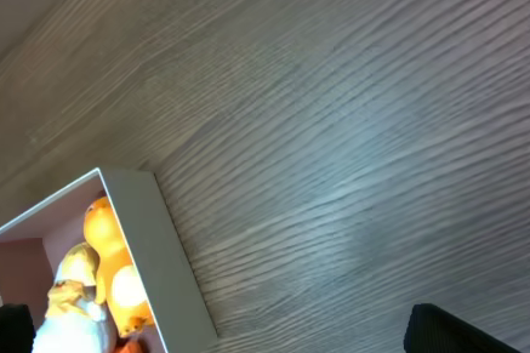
end effector approach offset of the orange toy animal at (x=118, y=282): 22.6 cm
the orange toy animal at (x=118, y=282) offset left or right of the fingertips: Left: 9.1 cm
